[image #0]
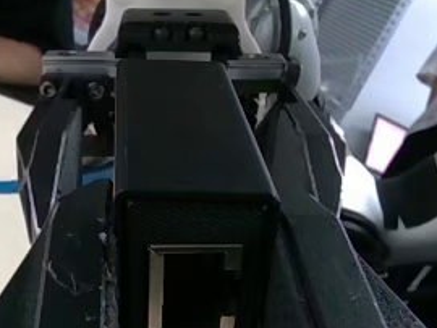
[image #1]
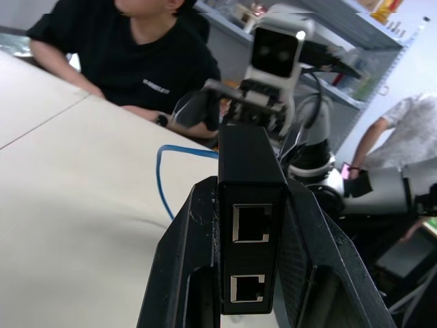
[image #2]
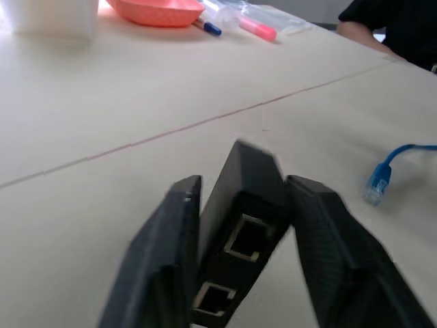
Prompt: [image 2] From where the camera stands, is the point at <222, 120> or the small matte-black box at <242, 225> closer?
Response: the small matte-black box at <242, 225>

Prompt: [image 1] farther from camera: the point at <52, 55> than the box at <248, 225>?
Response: yes

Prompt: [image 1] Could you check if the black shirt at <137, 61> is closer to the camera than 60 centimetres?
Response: no

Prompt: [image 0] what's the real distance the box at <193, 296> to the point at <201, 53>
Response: ~11.3 centimetres

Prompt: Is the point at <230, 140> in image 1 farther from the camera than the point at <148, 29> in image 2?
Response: no

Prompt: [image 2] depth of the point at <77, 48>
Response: ~29.6 centimetres

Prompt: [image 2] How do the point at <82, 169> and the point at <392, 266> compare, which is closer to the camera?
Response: the point at <392, 266>

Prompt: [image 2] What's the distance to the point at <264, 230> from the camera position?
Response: ~8.3 centimetres

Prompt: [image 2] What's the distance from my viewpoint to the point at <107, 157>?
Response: ~17.7 centimetres

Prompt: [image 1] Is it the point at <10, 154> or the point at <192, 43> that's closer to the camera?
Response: the point at <10, 154>

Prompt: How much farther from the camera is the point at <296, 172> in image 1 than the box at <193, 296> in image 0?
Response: 26.5 centimetres

